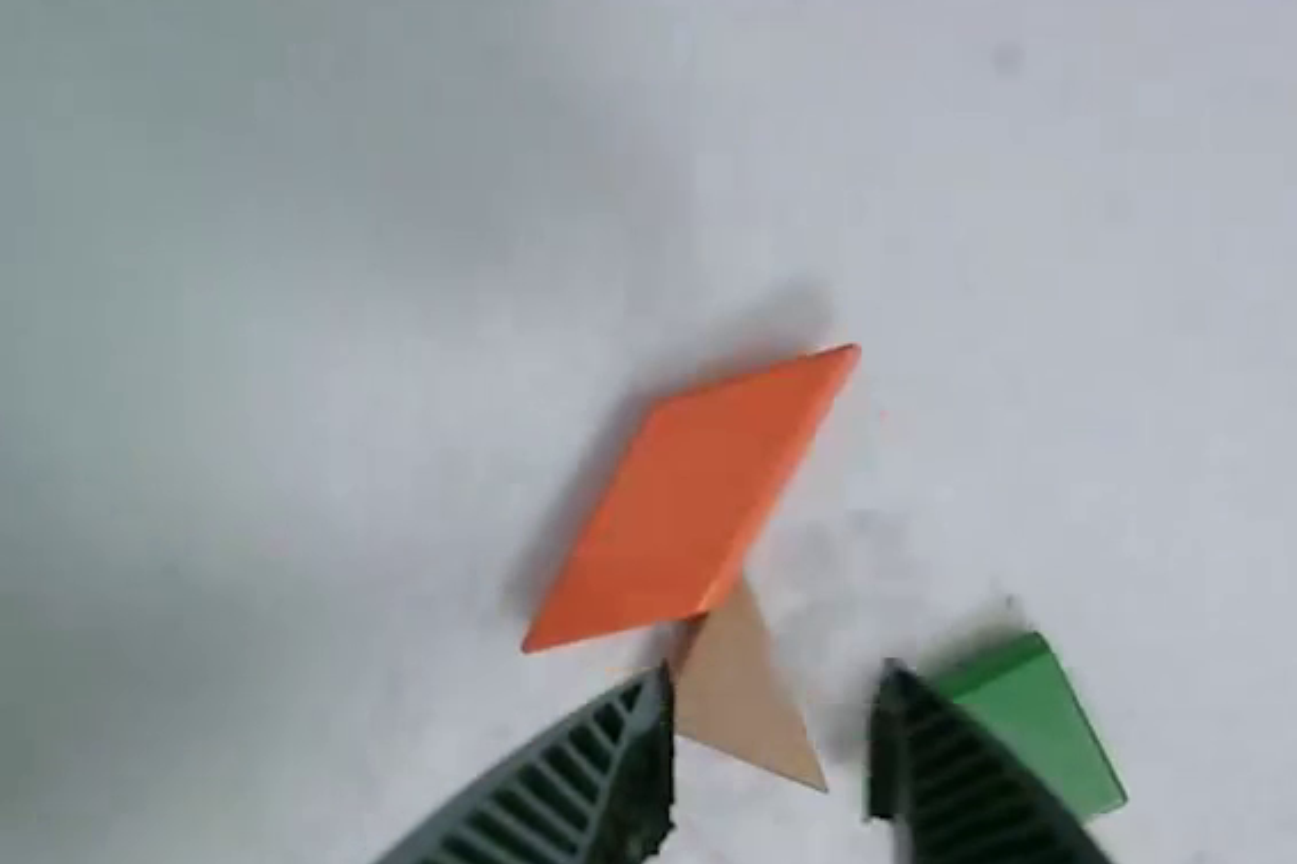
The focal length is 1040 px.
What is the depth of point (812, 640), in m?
0.192
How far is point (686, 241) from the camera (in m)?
0.174
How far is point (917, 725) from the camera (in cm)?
11.5
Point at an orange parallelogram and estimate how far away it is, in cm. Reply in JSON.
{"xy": [711, 461], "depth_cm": 16.8}
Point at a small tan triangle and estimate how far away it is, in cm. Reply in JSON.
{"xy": [736, 704], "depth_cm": 18.5}
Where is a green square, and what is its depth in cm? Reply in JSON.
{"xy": [1016, 690], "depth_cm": 18.4}
